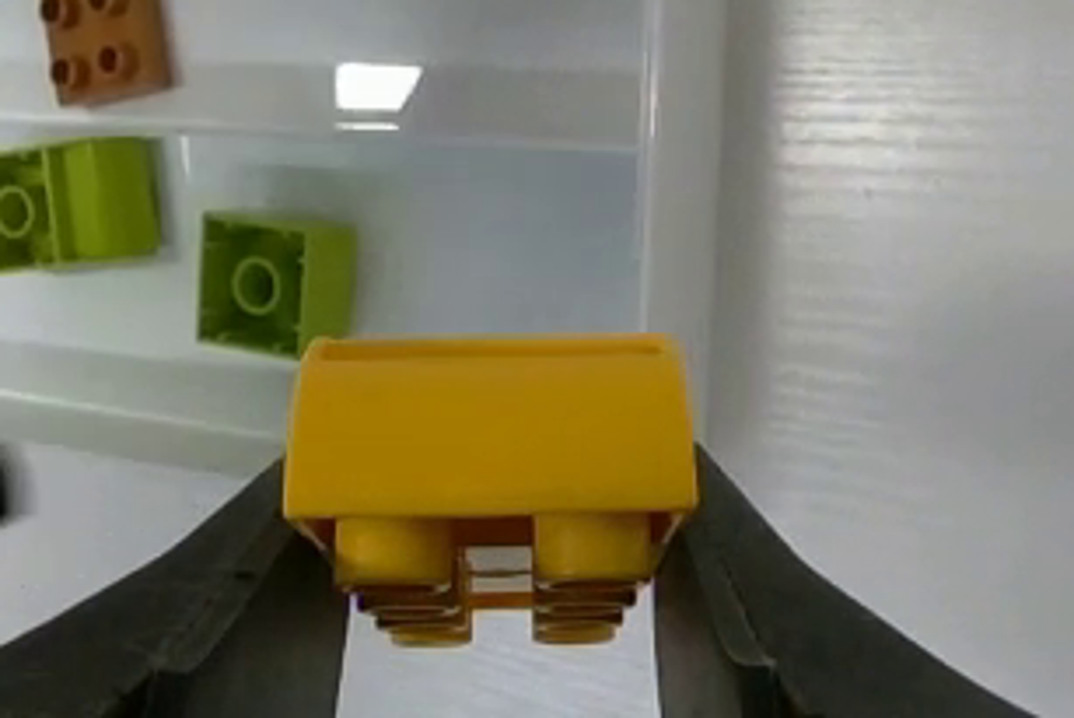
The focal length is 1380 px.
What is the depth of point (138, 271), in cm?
36.4
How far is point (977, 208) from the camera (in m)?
0.277
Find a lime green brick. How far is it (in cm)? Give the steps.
Position in the image: (78, 201)
Edge pixels: (55, 143), (68, 265)
Span in the image = √((68 - 55)² + (265 - 143)²) = 123 px
Real span ≈ 3.1 cm
Distance = focal length × real span / span in the image = 1380 × 3.1 / 123 = 34.8 cm
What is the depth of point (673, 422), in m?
0.107
